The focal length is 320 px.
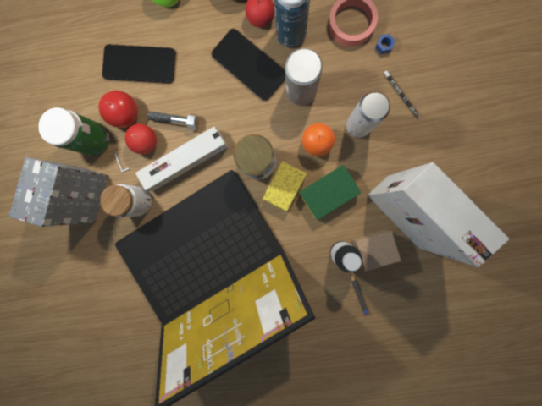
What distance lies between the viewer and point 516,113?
0.664 m

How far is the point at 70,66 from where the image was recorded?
0.716 metres

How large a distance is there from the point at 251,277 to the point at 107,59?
0.563 metres

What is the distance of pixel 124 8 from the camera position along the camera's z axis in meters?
0.711

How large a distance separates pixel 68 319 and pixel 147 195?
33.0 cm

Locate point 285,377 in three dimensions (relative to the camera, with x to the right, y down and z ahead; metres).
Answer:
(0.031, 0.370, 0.684)

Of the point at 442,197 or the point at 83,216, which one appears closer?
the point at 442,197

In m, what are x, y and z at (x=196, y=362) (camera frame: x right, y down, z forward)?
(-0.130, 0.277, 0.560)

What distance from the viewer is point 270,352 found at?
2.251ft

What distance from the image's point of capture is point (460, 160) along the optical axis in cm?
66.9

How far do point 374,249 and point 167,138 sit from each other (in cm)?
49.3

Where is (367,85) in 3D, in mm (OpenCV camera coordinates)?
(204, -249, 681)

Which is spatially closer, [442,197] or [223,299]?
[442,197]

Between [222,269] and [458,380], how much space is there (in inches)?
21.20

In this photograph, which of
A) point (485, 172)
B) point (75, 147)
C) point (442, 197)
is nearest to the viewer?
point (442, 197)

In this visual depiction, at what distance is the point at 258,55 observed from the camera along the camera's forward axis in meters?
0.685

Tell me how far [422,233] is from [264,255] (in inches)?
11.99

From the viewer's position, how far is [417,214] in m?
0.498

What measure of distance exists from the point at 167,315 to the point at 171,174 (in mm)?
299

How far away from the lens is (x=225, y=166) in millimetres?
695

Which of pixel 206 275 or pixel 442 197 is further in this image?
pixel 206 275

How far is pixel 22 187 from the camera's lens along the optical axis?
1.829ft

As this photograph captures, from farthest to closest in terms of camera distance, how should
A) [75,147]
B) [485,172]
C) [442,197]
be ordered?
1. [485,172]
2. [75,147]
3. [442,197]
